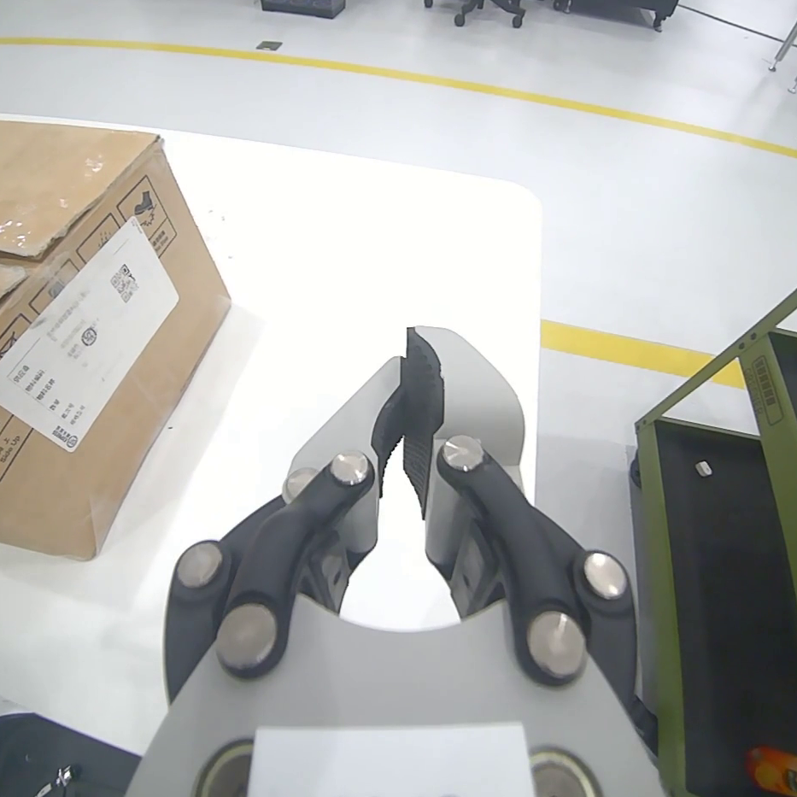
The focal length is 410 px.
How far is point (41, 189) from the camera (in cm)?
22.6
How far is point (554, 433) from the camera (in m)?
1.041
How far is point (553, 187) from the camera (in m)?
1.595
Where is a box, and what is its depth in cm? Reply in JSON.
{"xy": [26, 335], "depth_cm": 20.6}
